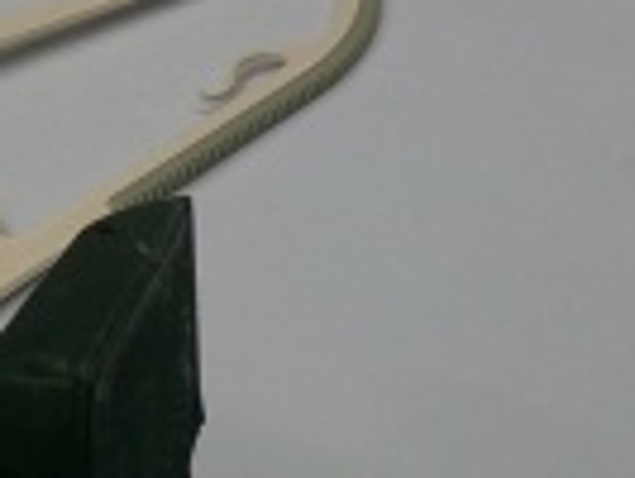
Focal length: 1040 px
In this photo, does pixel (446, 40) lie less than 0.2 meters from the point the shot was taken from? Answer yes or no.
No.
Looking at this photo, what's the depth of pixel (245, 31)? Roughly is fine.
Approx. 0.29 meters.
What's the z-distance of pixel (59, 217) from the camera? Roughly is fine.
Approx. 0.24 meters.
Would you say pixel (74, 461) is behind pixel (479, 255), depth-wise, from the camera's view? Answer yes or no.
No.
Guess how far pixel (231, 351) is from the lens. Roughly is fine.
Approx. 0.21 meters.
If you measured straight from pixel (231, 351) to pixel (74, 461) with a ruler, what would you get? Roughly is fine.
Approx. 0.14 meters.
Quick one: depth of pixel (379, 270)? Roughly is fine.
Approx. 0.23 meters.
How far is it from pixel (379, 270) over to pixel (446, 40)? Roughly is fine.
Approx. 0.09 meters.
